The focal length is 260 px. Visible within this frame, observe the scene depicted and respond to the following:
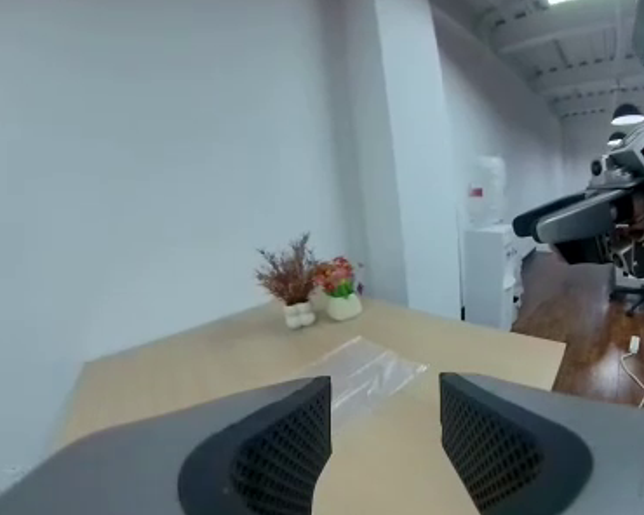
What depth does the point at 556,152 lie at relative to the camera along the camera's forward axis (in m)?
3.66

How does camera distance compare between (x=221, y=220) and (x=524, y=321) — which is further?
(x=524, y=321)

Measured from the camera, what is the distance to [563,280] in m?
2.39

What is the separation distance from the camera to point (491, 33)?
7.358 ft

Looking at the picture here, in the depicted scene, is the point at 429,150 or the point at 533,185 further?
the point at 533,185

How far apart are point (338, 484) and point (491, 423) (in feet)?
1.18

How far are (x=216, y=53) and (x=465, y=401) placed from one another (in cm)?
134.7

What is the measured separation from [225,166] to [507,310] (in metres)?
1.94

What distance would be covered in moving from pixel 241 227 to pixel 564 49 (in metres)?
4.98

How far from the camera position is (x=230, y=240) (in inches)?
41.91

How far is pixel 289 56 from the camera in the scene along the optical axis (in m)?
1.10

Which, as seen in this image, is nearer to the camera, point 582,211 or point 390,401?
point 582,211

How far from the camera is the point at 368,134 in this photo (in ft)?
4.10

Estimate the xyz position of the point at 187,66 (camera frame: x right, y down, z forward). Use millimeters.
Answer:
(-571, -735, 888)

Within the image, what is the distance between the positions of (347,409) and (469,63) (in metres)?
3.09

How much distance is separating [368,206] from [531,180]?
3.39 metres

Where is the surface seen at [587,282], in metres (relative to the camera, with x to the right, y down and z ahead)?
(3.126, 0.349, 2.148)

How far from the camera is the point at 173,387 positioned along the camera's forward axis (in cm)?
62.2

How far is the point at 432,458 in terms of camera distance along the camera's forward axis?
0.30 metres

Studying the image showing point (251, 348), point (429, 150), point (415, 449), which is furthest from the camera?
point (429, 150)

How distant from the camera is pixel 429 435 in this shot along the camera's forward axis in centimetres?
34.4

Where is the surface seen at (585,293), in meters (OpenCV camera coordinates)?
(2.836, 0.438, 1.969)

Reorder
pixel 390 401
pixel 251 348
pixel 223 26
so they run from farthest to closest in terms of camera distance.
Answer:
pixel 223 26, pixel 251 348, pixel 390 401
